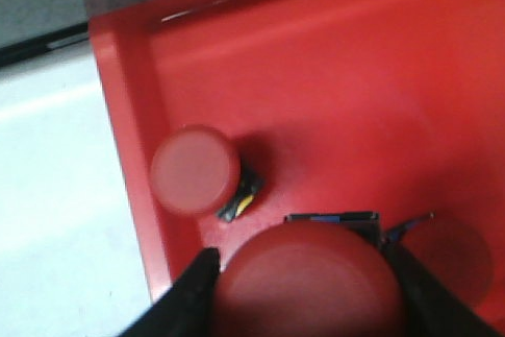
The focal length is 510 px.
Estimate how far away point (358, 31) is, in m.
0.302
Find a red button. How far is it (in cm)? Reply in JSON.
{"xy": [195, 170], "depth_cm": 21.7}
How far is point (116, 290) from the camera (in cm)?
28.5
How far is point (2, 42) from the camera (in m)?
0.255
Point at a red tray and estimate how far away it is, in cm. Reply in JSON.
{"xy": [450, 71], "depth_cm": 29.6}
